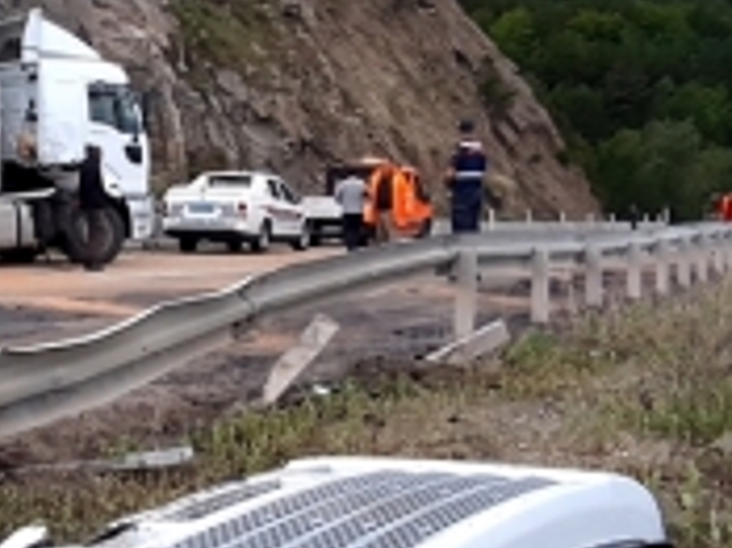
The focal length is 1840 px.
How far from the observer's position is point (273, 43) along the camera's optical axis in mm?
49945

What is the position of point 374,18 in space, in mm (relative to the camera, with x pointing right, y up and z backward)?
(156, 7770, -57723)

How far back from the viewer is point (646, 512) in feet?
17.6

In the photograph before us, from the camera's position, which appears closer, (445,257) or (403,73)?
(445,257)

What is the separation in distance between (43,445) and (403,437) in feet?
5.08

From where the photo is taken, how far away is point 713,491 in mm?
6844

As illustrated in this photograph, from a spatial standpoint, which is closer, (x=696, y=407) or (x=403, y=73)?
(x=696, y=407)

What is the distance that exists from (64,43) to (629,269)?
12.2 m

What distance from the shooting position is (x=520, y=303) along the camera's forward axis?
17065mm

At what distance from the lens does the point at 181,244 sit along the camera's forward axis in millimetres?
34122

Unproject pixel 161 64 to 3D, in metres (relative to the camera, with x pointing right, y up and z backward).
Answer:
(-4.70, 4.83, -42.62)

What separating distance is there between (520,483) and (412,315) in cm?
1033

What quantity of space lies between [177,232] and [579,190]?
3659cm

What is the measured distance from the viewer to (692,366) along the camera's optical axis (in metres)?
10.4

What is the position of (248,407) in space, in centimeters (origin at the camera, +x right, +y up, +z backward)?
(-57, -65, -908)

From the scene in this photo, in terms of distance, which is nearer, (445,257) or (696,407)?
(696,407)

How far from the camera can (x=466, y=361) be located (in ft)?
35.2

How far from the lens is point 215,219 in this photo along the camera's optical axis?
3316 centimetres

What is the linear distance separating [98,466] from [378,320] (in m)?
7.64

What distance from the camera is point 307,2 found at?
2124 inches

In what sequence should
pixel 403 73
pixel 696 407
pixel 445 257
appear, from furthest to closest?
pixel 403 73, pixel 445 257, pixel 696 407

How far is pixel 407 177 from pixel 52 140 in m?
14.7

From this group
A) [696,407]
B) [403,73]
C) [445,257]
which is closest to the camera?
[696,407]
